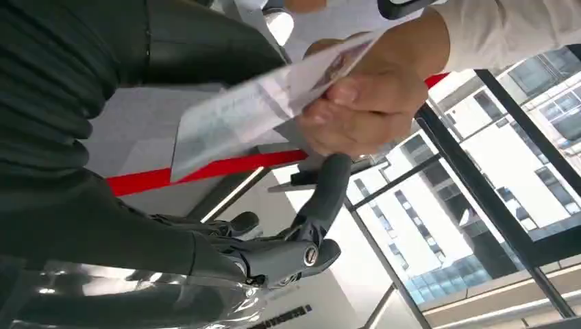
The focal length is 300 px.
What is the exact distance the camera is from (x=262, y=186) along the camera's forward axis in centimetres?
295.4

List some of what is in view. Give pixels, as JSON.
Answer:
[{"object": "white flat card", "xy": [267, 103]}]

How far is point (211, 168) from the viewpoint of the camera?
934 millimetres

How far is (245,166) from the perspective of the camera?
1.001m
